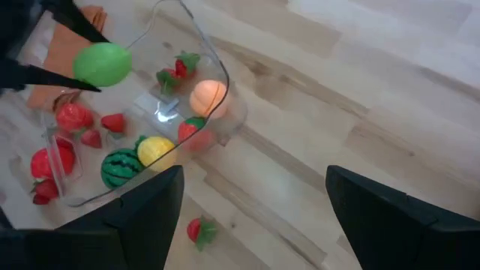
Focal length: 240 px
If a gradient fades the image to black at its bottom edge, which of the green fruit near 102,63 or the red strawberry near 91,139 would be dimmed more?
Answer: the red strawberry
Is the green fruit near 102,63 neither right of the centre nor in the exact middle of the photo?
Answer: yes
